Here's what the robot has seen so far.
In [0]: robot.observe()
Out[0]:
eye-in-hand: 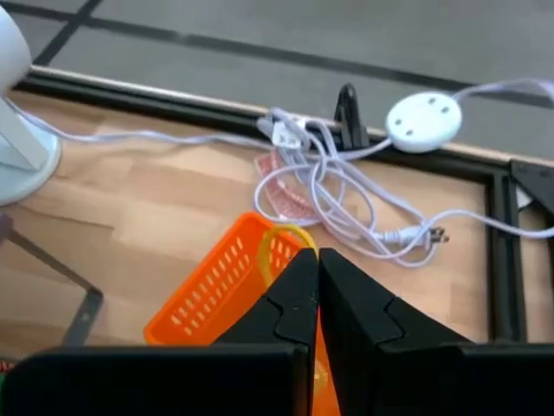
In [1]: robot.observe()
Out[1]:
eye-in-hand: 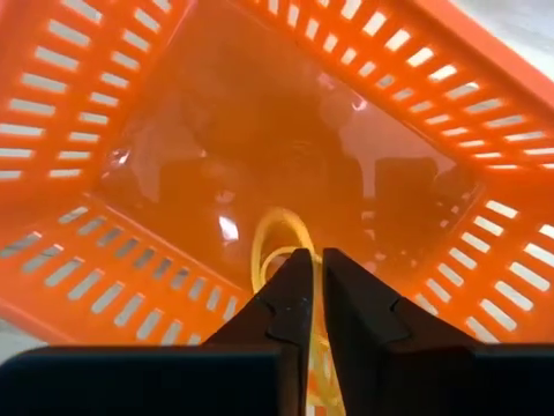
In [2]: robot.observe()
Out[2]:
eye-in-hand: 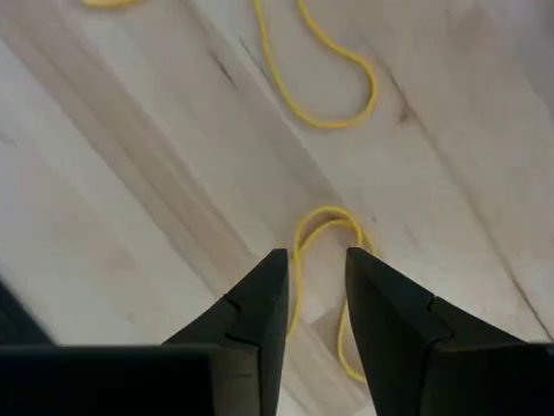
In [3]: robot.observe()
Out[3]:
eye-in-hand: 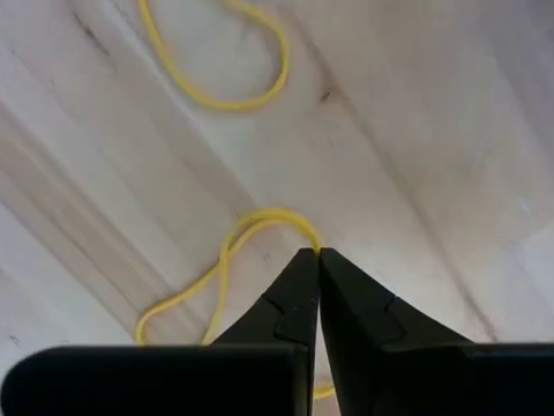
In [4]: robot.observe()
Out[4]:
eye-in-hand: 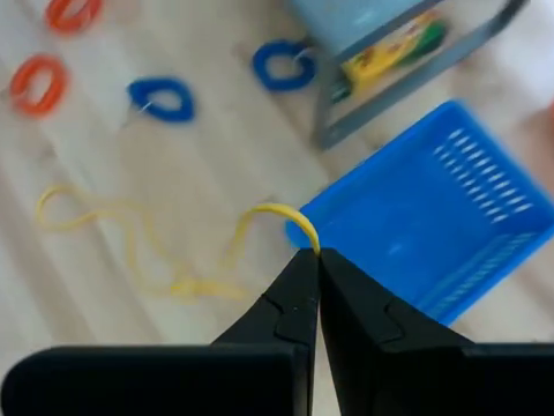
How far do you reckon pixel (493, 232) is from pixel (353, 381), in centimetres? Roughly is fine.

27

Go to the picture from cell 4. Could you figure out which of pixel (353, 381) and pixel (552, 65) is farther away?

pixel (552, 65)

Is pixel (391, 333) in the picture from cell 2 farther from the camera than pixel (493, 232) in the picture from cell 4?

No

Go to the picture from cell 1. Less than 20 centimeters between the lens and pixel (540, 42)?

Yes

